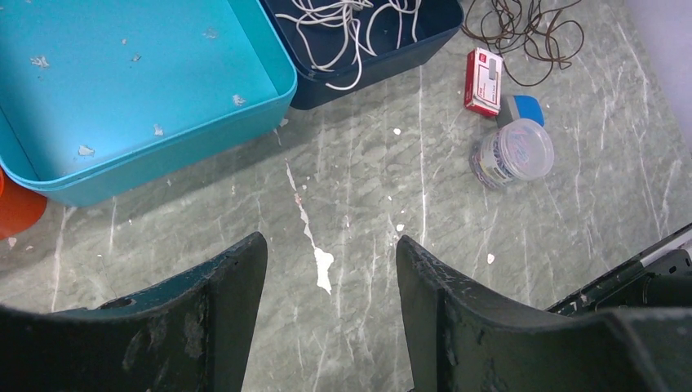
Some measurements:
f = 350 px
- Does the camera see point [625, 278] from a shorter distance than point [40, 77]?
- no
